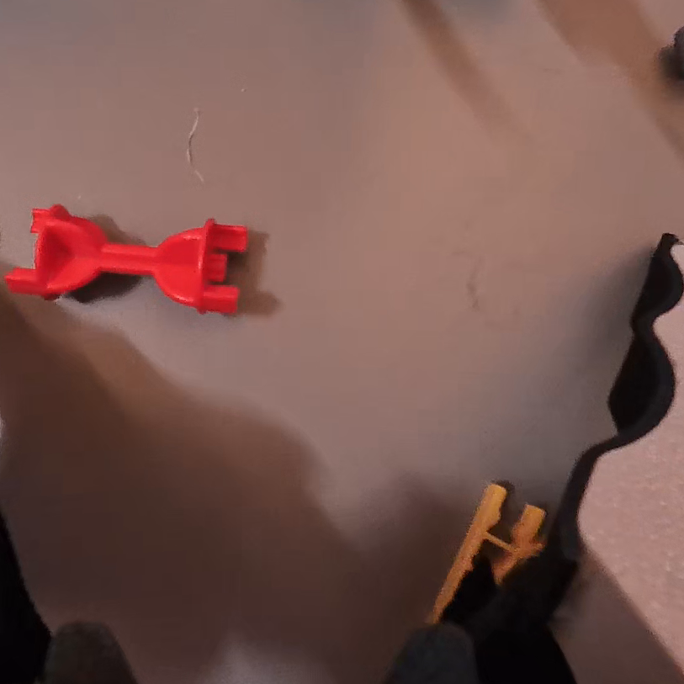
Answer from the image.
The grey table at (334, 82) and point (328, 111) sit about 7 millimetres from each other.
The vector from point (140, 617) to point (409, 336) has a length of 75 millimetres.
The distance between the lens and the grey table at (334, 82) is 144 millimetres.
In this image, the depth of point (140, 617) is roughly 131 millimetres.
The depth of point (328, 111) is 143 millimetres.
